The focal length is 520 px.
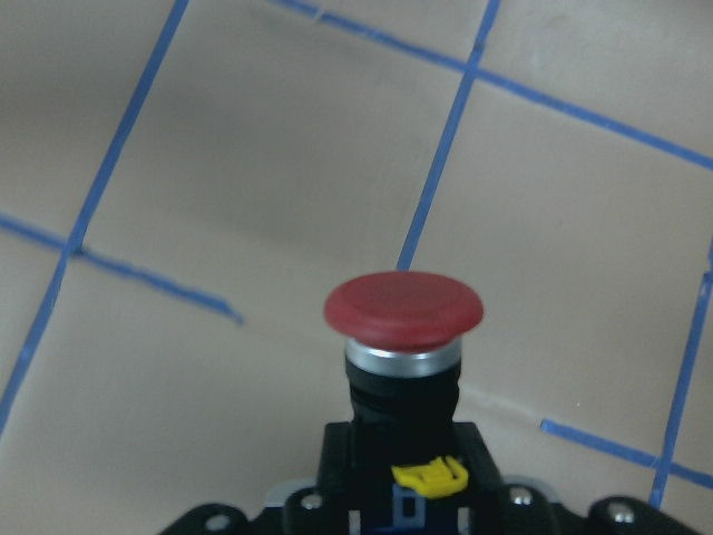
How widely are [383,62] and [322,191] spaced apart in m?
0.111

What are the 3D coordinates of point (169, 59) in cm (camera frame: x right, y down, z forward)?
(-14.3, -15.3, 38.1)

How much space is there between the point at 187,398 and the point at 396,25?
1.047 feet

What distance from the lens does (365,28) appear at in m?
0.400

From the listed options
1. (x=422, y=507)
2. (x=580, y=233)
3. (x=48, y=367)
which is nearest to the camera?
(x=422, y=507)

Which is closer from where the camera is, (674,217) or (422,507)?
(422,507)

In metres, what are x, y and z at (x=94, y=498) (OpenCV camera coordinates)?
(-0.187, 0.159, 0.358)

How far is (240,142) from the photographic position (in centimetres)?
38.4

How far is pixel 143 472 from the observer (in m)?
0.363

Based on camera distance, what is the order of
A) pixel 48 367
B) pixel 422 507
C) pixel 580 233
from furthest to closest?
pixel 580 233, pixel 48 367, pixel 422 507

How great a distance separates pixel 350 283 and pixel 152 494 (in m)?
0.298

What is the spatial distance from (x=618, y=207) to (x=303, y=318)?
0.264 metres

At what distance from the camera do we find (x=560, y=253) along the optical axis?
407 millimetres

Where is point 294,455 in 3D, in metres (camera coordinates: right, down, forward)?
(-0.050, 0.135, 0.375)

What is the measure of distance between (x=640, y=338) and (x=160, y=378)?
364mm

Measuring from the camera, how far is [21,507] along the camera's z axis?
352 millimetres

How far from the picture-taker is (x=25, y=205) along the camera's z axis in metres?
0.364

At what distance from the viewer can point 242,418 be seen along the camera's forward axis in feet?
1.221

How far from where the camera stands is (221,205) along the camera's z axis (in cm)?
37.9

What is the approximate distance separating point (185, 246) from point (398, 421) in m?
0.283

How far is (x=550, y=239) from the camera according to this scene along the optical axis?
40.7 cm

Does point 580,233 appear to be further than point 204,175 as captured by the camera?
Yes
